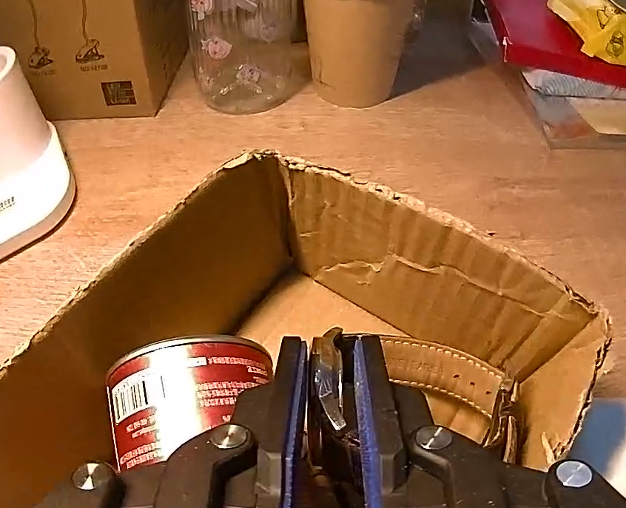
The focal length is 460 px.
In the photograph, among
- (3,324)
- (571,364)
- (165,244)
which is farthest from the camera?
(3,324)

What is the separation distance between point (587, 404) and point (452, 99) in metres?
0.228

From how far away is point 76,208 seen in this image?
0.220 metres

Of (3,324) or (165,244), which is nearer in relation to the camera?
(165,244)

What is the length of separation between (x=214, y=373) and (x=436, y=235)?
0.075m

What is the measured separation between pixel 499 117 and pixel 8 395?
0.945 ft

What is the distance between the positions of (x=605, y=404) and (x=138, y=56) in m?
0.285

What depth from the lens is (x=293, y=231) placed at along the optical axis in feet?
0.573

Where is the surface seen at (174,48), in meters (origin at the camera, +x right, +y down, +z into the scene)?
(-0.094, -0.135, 0.272)

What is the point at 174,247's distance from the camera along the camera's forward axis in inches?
5.41

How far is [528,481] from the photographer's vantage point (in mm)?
69

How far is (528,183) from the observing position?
0.231 metres

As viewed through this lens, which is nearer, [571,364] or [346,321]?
[571,364]

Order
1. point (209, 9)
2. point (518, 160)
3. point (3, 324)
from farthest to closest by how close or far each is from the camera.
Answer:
point (518, 160)
point (209, 9)
point (3, 324)

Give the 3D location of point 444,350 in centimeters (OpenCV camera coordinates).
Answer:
(4.6, 3.4, 15.4)

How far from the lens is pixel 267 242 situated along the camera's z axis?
173mm

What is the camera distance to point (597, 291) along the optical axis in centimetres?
18.9

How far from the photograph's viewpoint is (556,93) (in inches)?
10.74

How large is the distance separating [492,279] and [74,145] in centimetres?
24.7

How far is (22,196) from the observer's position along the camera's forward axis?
0.681ft

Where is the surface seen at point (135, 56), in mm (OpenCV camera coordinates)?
(-103, -111, 229)

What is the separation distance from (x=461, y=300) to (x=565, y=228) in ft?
0.364
